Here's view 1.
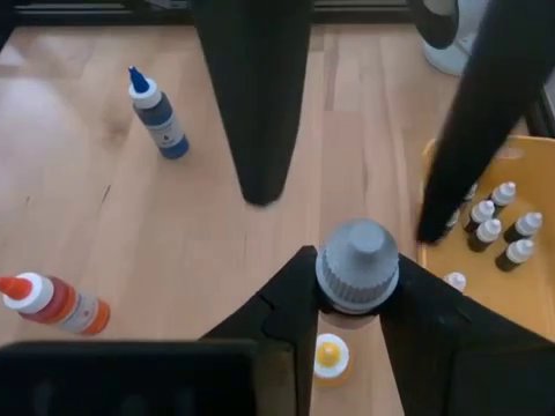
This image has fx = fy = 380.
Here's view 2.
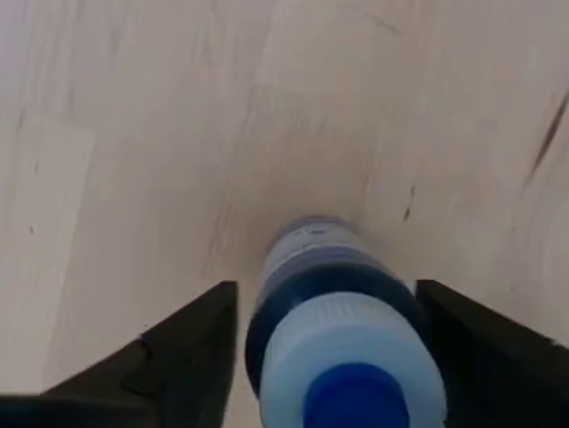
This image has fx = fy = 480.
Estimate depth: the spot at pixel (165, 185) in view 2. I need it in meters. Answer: 0.158 m or so.
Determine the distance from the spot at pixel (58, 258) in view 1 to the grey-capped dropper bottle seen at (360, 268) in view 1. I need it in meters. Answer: Approximately 0.407 m.
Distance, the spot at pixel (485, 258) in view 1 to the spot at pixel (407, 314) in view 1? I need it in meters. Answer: Around 0.324 m, point to point.
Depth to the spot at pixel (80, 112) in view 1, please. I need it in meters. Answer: Close to 0.494 m.
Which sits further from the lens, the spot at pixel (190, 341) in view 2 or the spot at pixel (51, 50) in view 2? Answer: The spot at pixel (51, 50) in view 2 is farther.
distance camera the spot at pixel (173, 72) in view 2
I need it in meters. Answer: That's 0.155 m.
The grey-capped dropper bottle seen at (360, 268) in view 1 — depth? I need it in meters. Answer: The depth is 0.071 m.
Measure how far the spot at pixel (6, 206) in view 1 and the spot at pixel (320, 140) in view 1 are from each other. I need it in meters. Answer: Straight line: 0.360 m.
